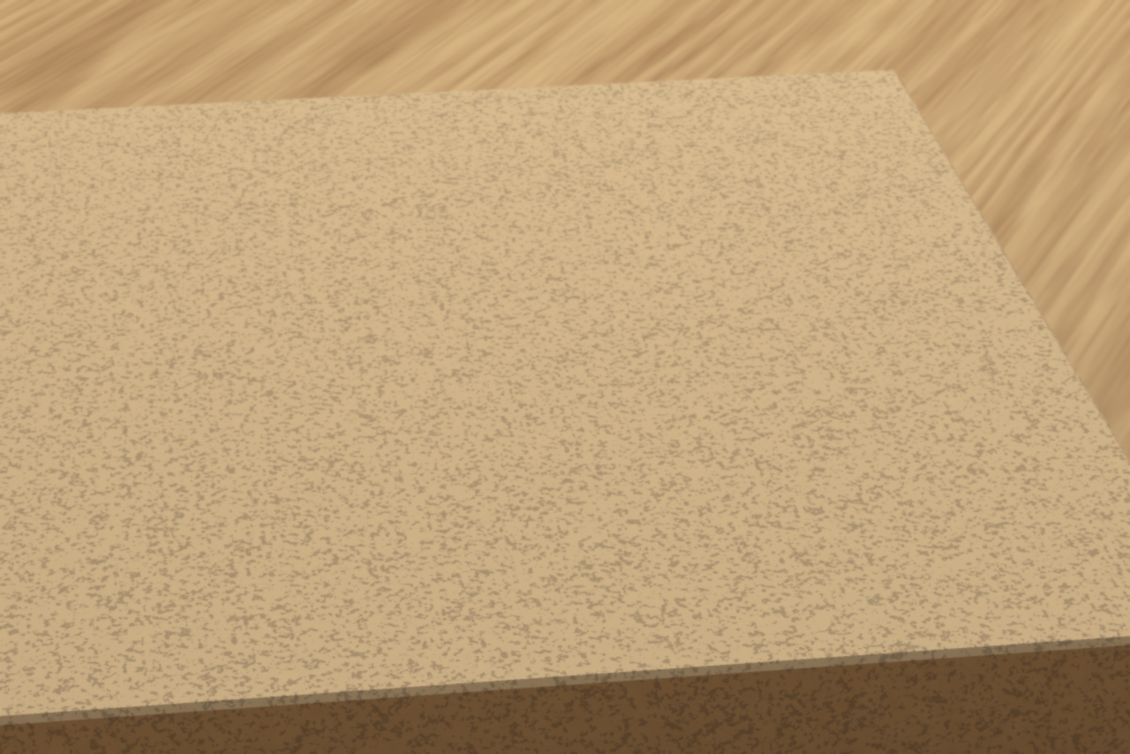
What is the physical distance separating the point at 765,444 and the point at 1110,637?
0.06 meters

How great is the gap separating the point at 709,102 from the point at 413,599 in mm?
171

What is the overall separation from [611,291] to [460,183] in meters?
0.05

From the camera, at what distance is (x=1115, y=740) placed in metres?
0.36

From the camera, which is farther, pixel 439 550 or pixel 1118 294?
pixel 1118 294

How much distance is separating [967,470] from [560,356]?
66mm

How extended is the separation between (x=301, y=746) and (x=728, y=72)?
297 millimetres

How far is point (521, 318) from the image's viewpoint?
43.8cm

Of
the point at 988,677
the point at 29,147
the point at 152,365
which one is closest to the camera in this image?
the point at 988,677

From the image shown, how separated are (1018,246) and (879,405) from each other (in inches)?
5.37

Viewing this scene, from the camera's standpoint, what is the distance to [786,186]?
481 millimetres

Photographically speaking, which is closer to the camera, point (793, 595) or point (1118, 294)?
point (793, 595)

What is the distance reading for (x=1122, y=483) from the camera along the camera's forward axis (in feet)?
1.29

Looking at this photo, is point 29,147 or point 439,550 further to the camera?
point 29,147

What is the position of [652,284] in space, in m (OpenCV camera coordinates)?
(0.014, -0.014, 0.448)

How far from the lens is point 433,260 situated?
45.6cm

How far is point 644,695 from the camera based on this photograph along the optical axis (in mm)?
353

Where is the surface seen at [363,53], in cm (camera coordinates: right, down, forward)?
(-4.4, -7.1, 62.8)

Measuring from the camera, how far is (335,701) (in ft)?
1.14

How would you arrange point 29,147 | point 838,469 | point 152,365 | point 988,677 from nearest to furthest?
point 988,677
point 838,469
point 152,365
point 29,147

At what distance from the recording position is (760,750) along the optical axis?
359 millimetres

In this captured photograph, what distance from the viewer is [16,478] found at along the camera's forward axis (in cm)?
39.5

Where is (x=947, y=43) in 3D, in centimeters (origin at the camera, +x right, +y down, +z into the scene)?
(8.4, -7.3, 63.3)
